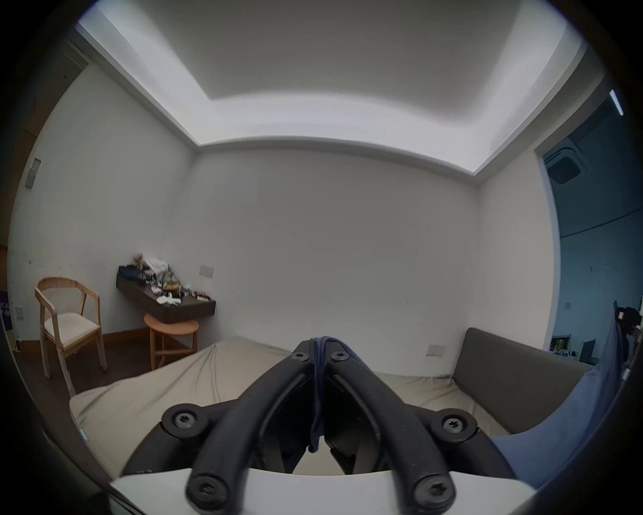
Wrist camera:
Is point (363, 304) out past 0.8 m from the camera? True or false?
True.
please estimate depth for point (456, 327)
[meters] A rough figure will do. Answer in a sentence.
The range from the camera to point (456, 327) is 1.3 m.
Depth comparison between point (395, 169) and point (442, 344): which is farther? Answer in a sentence.
Of point (395, 169) and point (442, 344), the one with the larger depth is point (395, 169).
If you measured from the camera, would point (177, 386) or point (458, 221) be closer? Answer in a sentence.
Out of point (177, 386) and point (458, 221), closest to the camera is point (177, 386).
How far from the camera would you say point (268, 271) is (meters)? A rough figure will do. Answer in a sentence.
Point (268, 271) sits 1.6 m from the camera.
Distance between point (442, 344) and point (177, 386) please
[meters] A rough figure will do. Answer in a sentence.
Measured in 3D, the distance from point (442, 344) to point (177, 386) is 1.9 m.
